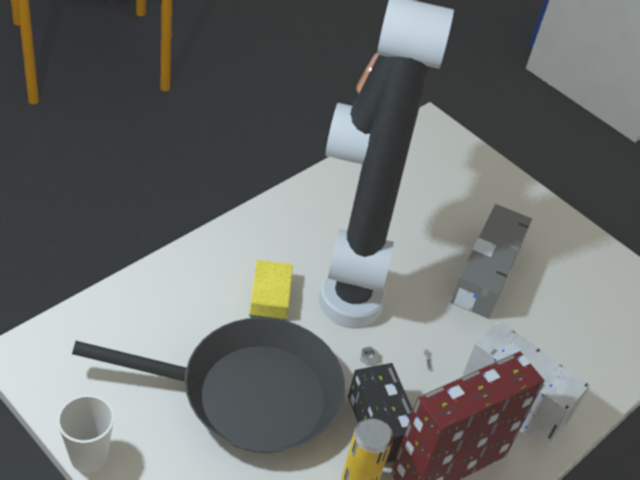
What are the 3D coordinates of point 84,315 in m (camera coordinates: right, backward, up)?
(-0.373, -1.574, -0.120)

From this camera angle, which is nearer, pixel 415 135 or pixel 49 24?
pixel 415 135

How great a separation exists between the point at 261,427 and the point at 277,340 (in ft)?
0.509

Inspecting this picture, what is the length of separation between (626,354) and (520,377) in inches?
15.61

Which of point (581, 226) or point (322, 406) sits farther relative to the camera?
point (581, 226)

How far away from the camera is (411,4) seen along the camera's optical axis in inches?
53.54

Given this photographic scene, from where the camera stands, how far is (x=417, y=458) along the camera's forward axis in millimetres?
1360

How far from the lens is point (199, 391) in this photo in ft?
4.898

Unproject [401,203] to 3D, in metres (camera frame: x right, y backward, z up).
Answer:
(0.151, -1.840, 0.068)

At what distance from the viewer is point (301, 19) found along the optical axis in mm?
3281

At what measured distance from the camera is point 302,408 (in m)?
1.504

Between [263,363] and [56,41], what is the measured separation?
1.834m

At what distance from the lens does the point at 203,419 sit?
1437mm

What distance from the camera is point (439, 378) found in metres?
1.580

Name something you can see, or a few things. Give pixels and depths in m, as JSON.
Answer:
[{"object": "cup", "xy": [86, 425], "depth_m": 1.398}]

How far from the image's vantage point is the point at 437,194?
1869mm

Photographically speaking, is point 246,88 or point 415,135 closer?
point 415,135

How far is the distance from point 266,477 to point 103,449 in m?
0.235
